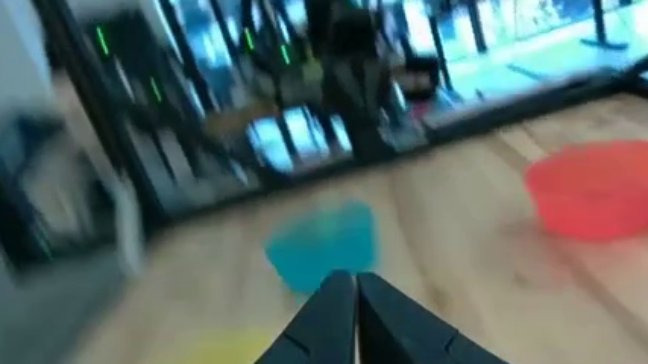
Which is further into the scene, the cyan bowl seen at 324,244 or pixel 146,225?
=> Pixel 146,225
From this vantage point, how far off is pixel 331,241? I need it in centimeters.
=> Approx. 47.1 cm
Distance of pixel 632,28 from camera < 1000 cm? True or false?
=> True
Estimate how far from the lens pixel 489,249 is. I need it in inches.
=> Approx. 17.4 in
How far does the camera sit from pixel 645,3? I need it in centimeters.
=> Approx. 443.3 cm
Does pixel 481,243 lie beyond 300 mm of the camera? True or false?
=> True
